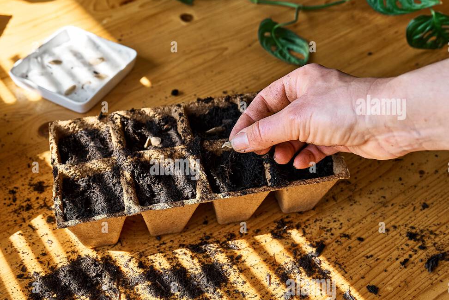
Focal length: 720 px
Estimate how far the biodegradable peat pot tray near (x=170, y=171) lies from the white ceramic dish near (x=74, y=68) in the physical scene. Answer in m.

approximately 0.148 meters

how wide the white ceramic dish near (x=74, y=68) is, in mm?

approximately 69 millimeters

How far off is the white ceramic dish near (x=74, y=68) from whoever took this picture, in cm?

approximately 58.7 centimeters

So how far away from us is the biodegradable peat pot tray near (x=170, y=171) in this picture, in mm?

approximately 496 millimeters

